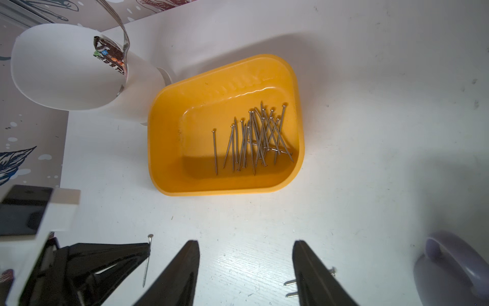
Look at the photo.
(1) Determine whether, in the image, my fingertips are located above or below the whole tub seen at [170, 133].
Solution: below
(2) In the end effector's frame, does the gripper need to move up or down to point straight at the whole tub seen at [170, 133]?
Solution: down
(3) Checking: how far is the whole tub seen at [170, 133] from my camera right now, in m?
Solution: 0.318
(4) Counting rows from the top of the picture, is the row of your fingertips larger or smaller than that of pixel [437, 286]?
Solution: smaller
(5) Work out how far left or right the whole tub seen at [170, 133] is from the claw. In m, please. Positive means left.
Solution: 0.141
